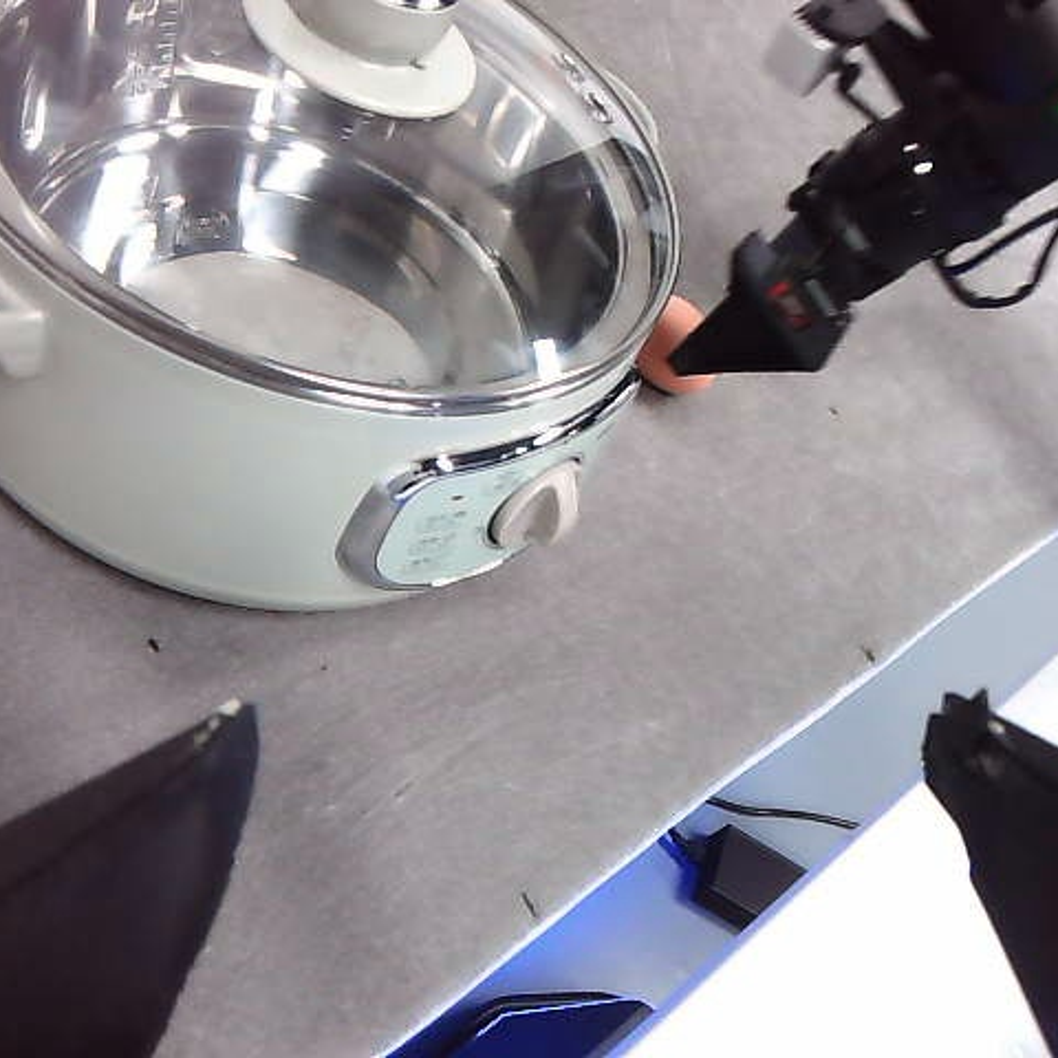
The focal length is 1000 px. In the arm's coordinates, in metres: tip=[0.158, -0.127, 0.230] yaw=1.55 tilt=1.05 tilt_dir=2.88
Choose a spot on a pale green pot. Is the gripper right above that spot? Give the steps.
Pale green pot: pixel (210, 441)
Where the gripper would land: (304, 1039)
Error right in the picture ≈ -0.065 m
Error up in the picture ≈ 0.123 m
Picture right, in the arm's axes = (cos(yaw), sin(yaw)) = (cos(1.55), sin(1.55)) = (0.021, 1.000)
Picture up, in the arm's axes = (-sin(yaw), cos(yaw)) = (-1.000, 0.021)
Move = error right × picture right + error up × picture up = -0.065 × (0.021, 1.000) + 0.123 × (-1.000, 0.021) = (-0.124, -0.062) m
New position = tip + move = (0.158, -0.127) + (-0.124, -0.062) = (0.034, -0.189) m
Distance to move = √((-0.124)² + (-0.062)²) = 0.139 m
Lined up (within 0.02 m)? 0.139 ≥ 0.02, so no
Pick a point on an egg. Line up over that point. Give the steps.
Egg: pixel (675, 360)
Where the gripper would land: (304, 1039)
Error right in the picture ≈ 0.125 m
Error up in the picture ≈ 0.310 m
Picture right, in the arm's axes = (cos(yaw), sin(yaw)) = (cos(1.55), sin(1.55)) = (0.021, 1.000)
Picture up, in the arm's axes = (-sin(yaw), cos(yaw)) = (-1.000, 0.021)
Move = error right × picture right + error up × picture up = 0.125 × (0.021, 1.000) + 0.310 × (-1.000, 0.021) = (-0.307, 0.132) m
New position = tip + move = (0.158, -0.127) + (-0.307, 0.132) = (-0.149, 0.005) m
Distance to move = √((-0.307)² + 0.132²) = 0.334 m
Already lined up (within 0.02 m)? 0.334 ≥ 0.02, so no
